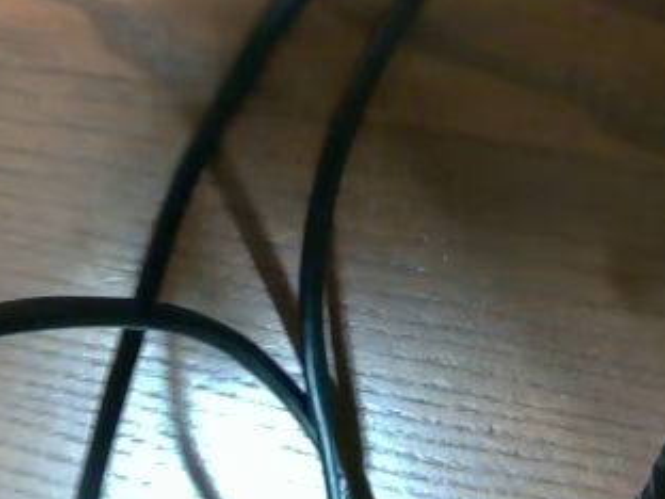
Q: Checking: how far is point 442,320 from my camera right now? A rough figure will do.
A: About 134 millimetres
Q: From the camera, how far is point 501,438? A rough figure will do.
A: About 136 millimetres
Q: How far is point 538,154 from me, looking through this camera? A rough figure will do.
A: About 128 millimetres
